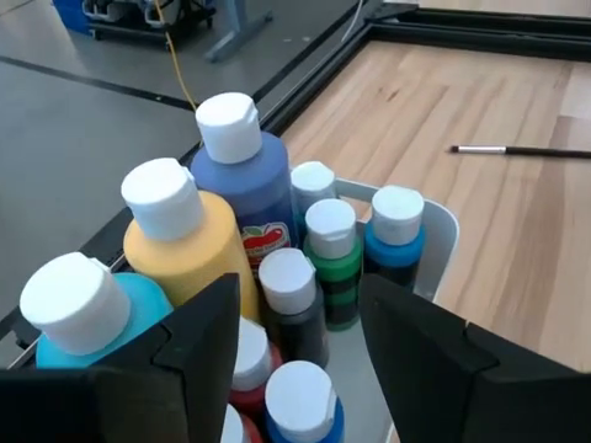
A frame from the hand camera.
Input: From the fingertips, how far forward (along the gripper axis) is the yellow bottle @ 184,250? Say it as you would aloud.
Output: Five centimetres.
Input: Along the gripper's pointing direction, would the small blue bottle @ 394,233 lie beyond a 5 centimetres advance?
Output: Yes.
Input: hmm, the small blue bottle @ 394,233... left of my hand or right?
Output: Right.
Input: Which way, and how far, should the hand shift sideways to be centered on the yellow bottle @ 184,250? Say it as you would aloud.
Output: Four centimetres left.
